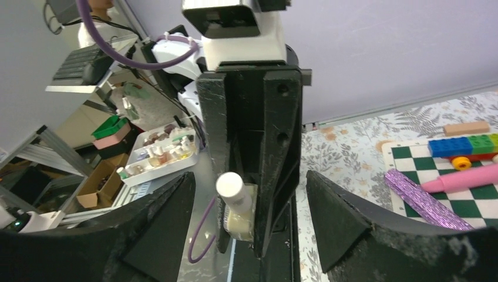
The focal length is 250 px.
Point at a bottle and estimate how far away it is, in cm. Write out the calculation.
Position in the image: (154, 161)
Edge pixels: (147, 148), (156, 166)
Size in pixels = √((156 - 147)² + (166 - 148)²) = 20 px
Actual size ≈ 7.1 cm
Distance = focal length × actual size / size in pixels = 250 × 7.1 / 20 = 88.8 cm
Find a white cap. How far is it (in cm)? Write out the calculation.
Position in the image: (231, 187)
Edge pixels: (222, 198), (245, 187)
Size in pixels = √((245 - 222)² + (198 - 187)²) = 25 px
Actual size ≈ 1.4 cm
Distance = focal length × actual size / size in pixels = 250 × 1.4 / 25 = 14.0 cm
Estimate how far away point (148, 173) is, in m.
0.826
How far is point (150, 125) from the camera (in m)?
1.014
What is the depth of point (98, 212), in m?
0.786
